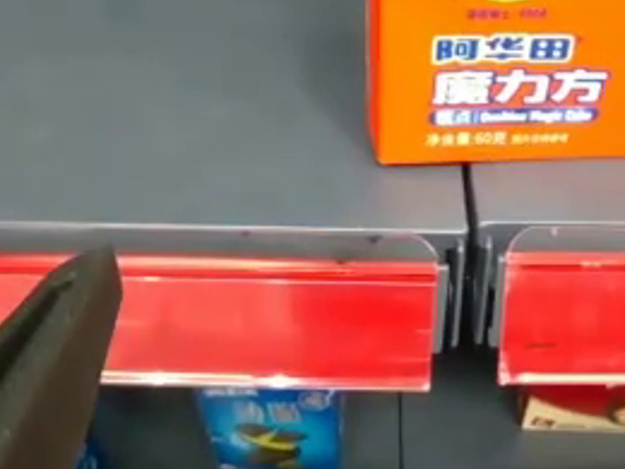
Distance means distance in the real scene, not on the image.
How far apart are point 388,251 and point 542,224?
1.79 inches

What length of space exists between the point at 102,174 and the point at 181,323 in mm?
55

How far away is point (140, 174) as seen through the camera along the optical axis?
0.249 m

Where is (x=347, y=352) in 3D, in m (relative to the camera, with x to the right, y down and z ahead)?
(0.010, 0.035, 0.231)

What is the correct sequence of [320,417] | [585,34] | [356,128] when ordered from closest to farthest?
[585,34]
[356,128]
[320,417]

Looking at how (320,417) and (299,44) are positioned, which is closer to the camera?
(299,44)

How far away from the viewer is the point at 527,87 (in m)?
0.223

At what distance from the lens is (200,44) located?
0.294 m

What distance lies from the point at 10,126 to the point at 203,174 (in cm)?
6.9

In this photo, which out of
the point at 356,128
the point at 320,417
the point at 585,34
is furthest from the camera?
the point at 320,417

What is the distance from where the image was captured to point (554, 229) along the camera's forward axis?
22.2 centimetres

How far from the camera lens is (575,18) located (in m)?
0.208

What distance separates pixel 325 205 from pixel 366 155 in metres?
0.026

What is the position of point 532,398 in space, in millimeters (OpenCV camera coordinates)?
(167, 124, 578)

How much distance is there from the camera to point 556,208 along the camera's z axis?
228 mm

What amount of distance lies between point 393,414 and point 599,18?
46.3 cm

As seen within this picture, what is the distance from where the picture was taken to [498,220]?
0.225 m

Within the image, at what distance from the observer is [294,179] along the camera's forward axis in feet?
0.799

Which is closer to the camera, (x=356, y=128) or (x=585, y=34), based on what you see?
(x=585, y=34)

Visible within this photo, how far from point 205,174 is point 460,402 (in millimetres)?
436

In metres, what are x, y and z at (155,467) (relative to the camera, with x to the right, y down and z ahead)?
(-0.123, 0.183, 0.613)

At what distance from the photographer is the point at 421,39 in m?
0.213

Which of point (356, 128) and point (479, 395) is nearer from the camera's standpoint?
point (356, 128)
